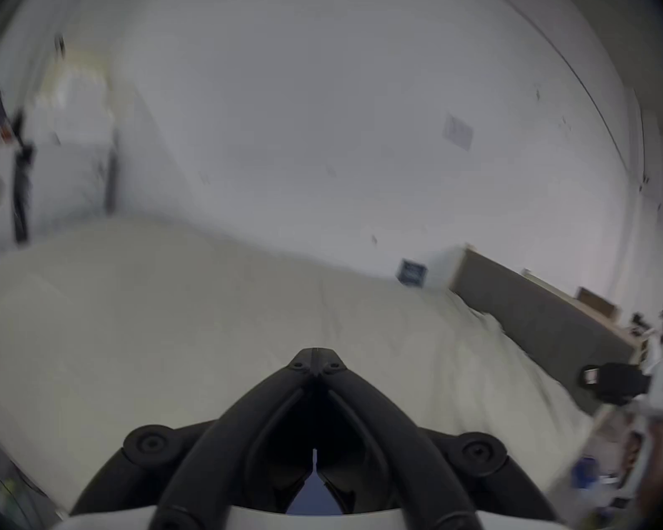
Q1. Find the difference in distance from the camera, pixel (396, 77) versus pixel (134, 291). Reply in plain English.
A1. The depth offset of pixel (396, 77) relative to pixel (134, 291) is 0.531m.

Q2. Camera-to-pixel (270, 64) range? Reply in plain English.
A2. The distance between the lens and pixel (270, 64) is 0.891m.

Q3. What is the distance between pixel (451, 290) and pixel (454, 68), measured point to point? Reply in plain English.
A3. The 3D distance between pixel (451, 290) and pixel (454, 68) comes to 1.412m.

